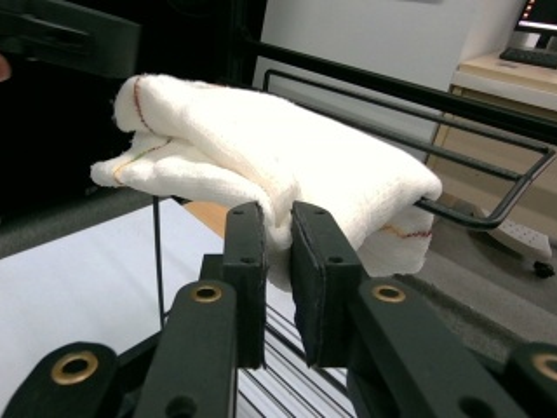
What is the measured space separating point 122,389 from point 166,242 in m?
0.466

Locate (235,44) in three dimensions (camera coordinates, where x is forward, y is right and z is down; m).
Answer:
(1.343, -0.155, -0.589)

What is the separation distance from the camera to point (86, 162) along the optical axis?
61.28 inches

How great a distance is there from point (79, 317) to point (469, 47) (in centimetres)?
127.4

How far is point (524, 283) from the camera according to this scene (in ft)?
5.001

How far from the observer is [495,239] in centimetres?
174.4

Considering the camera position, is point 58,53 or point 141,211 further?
point 141,211

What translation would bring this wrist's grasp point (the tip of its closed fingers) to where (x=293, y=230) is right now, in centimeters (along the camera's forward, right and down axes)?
(-1.9, 0.5, -0.1)

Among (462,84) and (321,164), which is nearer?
(321,164)

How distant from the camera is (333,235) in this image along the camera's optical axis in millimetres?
83

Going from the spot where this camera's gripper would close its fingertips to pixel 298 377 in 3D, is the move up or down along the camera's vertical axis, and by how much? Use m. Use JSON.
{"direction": "down", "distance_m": 0.155}

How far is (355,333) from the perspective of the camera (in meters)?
0.076

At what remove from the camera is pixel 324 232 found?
0.279ft

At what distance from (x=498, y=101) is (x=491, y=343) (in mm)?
744

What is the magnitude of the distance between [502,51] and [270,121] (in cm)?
154.8

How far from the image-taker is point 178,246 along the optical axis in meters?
0.499

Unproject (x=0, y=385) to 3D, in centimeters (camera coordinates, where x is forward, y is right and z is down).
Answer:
(31.1, -24.6, 15.7)

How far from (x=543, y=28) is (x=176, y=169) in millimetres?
1665

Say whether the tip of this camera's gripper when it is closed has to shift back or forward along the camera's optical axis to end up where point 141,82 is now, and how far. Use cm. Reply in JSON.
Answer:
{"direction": "forward", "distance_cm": 4.2}

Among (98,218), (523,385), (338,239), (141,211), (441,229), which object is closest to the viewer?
(523,385)

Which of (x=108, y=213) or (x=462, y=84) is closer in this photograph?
(x=462, y=84)

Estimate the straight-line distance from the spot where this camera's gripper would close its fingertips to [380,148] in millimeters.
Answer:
41

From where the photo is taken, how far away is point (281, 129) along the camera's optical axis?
12.9cm

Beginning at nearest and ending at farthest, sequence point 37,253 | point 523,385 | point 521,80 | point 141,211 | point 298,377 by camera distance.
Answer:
point 523,385 → point 298,377 → point 37,253 → point 141,211 → point 521,80

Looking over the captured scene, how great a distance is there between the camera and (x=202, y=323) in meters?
0.058

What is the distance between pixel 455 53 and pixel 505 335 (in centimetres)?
90.5

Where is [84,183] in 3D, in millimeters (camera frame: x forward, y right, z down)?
(1605, -863, -112)
